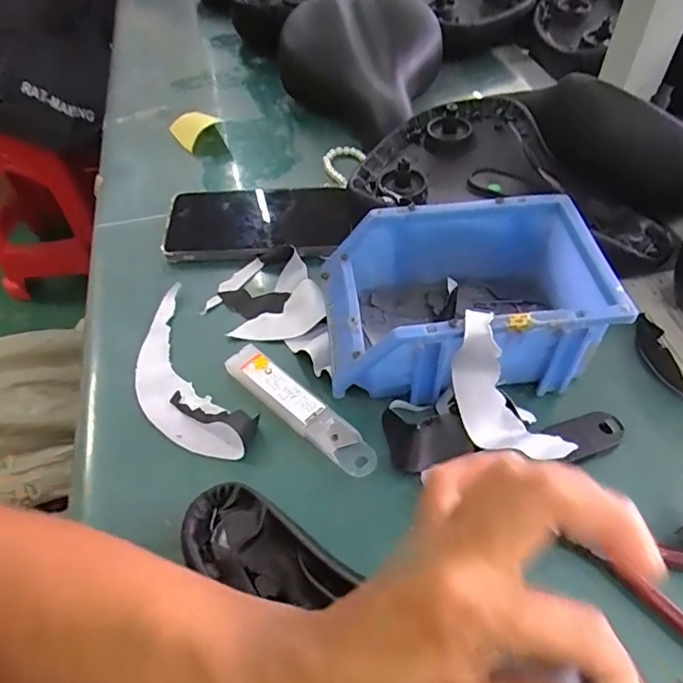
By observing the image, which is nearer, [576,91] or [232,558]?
[232,558]

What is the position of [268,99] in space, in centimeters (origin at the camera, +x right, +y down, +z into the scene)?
(-9.6, -31.8, 70.0)

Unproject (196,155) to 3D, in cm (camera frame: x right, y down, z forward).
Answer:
(-16.1, -20.6, 59.0)

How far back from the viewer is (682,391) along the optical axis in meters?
0.360

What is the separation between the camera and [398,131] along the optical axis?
1.659 ft

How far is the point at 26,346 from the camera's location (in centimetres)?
89.1

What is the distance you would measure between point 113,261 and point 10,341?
56.2cm

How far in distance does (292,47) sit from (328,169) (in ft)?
0.728

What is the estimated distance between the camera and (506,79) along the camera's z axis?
0.726 metres

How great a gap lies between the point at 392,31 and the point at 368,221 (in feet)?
1.376

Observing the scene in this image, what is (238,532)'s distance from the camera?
272 millimetres

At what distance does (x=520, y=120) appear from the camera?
18.53 inches

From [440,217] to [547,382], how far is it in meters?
0.135

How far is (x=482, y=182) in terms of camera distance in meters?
0.450

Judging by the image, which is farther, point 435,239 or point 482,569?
point 435,239

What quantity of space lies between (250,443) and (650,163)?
1.108 feet

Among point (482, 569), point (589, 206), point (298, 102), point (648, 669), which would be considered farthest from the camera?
point (298, 102)

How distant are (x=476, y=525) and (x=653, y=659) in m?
0.171

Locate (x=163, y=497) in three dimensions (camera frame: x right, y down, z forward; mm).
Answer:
(-110, 97, 330)

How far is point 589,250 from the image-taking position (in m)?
0.345

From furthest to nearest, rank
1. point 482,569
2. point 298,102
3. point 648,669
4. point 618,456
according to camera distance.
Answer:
point 298,102
point 618,456
point 648,669
point 482,569

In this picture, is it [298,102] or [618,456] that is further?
[298,102]

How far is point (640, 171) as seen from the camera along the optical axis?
38.5cm
